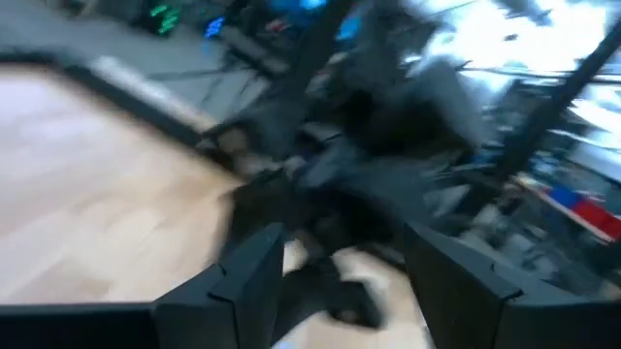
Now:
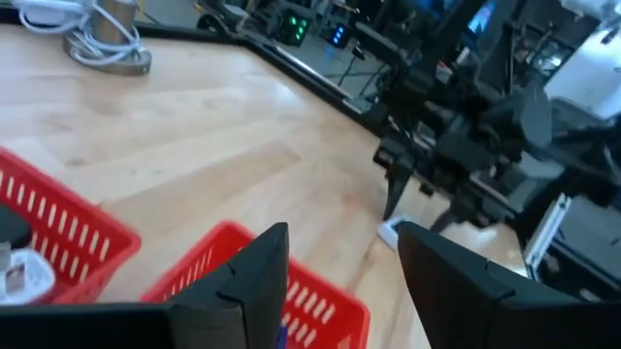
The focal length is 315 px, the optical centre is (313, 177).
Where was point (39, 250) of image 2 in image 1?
out of view
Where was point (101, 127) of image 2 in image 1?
out of view
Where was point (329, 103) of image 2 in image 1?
[181, 141]
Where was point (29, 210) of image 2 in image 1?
out of view
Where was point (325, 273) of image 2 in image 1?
out of view
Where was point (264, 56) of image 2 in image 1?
[74, 77]
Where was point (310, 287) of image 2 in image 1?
out of view
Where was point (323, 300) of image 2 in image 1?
out of view
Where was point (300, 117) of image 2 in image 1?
[126, 182]
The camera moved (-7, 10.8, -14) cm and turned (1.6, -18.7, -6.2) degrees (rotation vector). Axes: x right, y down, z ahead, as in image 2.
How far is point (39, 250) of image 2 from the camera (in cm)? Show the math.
In image 1: out of view, so can't triangulate
Depth ≈ 18.6 cm
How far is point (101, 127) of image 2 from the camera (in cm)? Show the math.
In image 1: out of view, so can't triangulate
Depth ≈ 30.9 cm
